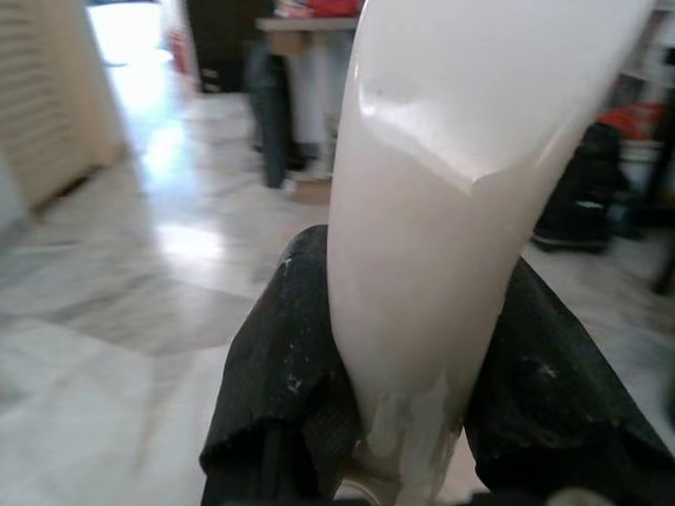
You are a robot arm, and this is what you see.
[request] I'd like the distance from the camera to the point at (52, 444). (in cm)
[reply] Its depth is about 88.9cm.
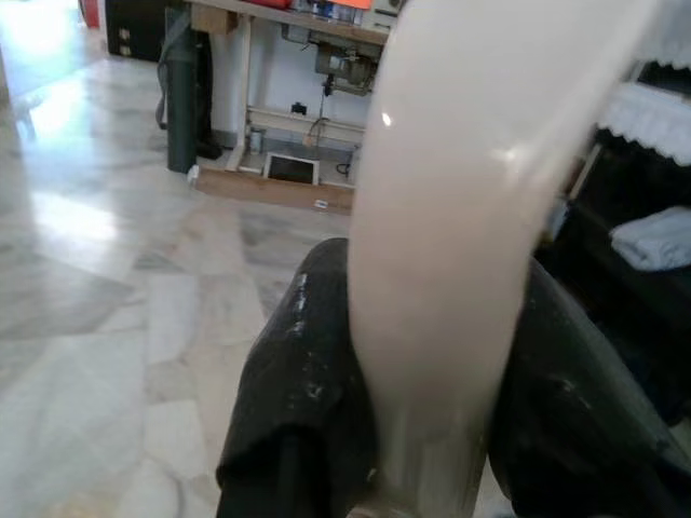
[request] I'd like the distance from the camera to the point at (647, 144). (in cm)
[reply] Its depth is about 112.6cm.
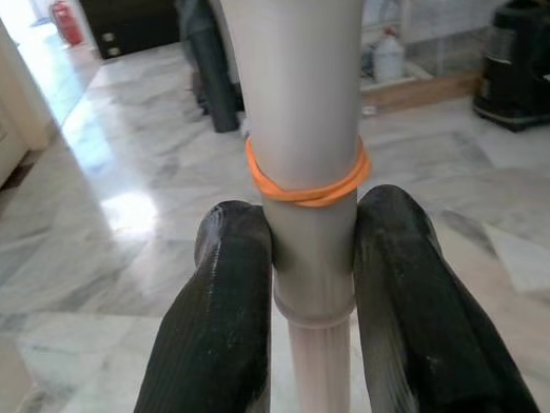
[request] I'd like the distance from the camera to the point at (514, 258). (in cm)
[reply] Its depth is about 100.7cm.
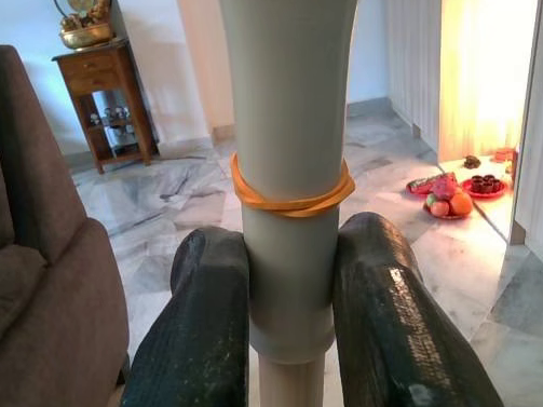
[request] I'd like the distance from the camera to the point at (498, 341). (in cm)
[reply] Its depth is about 100.5cm.
